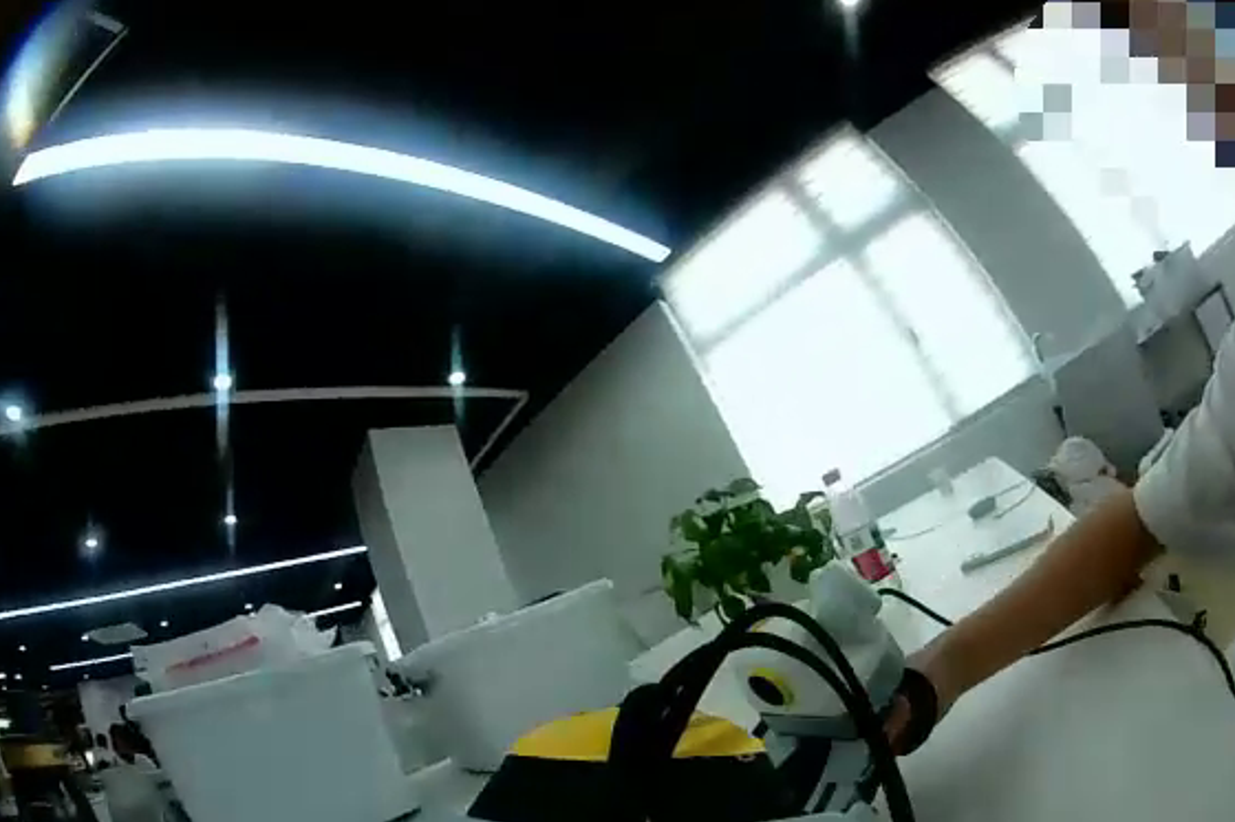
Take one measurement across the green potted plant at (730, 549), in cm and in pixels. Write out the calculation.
Physical size ~ 35.4 cm
Endpoints: (665, 581), (808, 511)
Size in pixels = sqrt((808 - 665)**2 + (581 - 511)**2) = 159 px
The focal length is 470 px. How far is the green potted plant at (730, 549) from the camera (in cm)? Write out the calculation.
Depth = focal length * physical size / size in pixels = 470 * 35.4 / 159 = 104.6 cm
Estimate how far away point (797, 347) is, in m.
2.466
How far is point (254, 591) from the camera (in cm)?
414.6
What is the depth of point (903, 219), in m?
1.936
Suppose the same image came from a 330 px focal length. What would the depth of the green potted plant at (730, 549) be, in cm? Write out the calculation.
Depth = focal length * physical size / size in pixels = 330 * 35.4 / 159 = 73.5 cm
